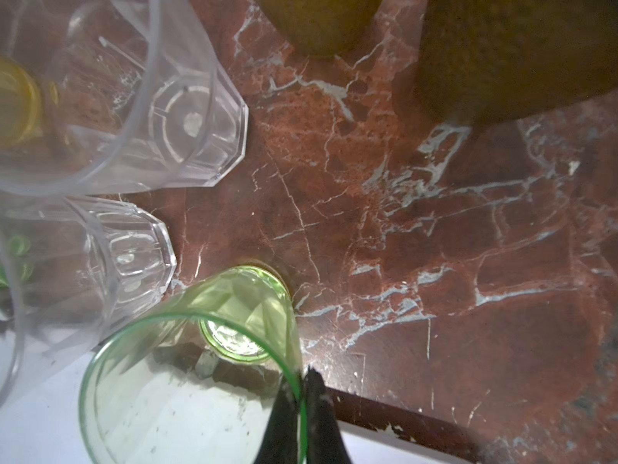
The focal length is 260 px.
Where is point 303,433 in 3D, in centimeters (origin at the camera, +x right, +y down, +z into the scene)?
(-0.2, 5.5, 7.6)

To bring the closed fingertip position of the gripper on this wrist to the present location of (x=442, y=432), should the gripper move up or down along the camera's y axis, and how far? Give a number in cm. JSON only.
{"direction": "down", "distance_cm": 5.6}

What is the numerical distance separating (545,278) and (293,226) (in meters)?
0.135

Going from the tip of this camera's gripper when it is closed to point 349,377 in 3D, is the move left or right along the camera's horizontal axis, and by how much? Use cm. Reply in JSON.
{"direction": "right", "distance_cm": 2.7}

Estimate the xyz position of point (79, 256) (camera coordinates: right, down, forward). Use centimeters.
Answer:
(-9.1, 0.9, 9.9)

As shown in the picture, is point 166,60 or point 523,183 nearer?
point 166,60

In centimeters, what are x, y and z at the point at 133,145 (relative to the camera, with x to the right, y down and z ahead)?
(-5.0, -2.3, 7.2)

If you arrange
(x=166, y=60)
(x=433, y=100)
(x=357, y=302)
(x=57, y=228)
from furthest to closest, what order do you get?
(x=357, y=302) > (x=433, y=100) > (x=57, y=228) > (x=166, y=60)

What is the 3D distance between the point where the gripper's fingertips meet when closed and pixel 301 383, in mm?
9

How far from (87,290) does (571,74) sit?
0.167m

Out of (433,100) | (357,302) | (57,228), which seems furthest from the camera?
(357,302)

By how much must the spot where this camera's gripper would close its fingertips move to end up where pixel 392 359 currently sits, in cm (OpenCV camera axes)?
(5.1, 1.8, 5.8)

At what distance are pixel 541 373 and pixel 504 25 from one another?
0.528 feet

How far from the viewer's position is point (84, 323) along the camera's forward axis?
102mm

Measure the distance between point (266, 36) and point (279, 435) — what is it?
0.174 m

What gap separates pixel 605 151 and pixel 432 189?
79 mm

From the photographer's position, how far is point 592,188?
0.135 m

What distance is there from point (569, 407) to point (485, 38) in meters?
0.178

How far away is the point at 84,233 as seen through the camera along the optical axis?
0.345ft

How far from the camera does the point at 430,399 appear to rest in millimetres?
152

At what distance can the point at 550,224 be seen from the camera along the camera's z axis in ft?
0.453

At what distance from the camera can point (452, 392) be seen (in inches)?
5.92

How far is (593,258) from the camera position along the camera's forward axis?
5.39 inches

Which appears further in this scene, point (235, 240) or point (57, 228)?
point (235, 240)

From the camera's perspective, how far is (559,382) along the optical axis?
143mm

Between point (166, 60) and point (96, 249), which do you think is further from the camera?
point (96, 249)

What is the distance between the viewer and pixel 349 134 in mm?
147
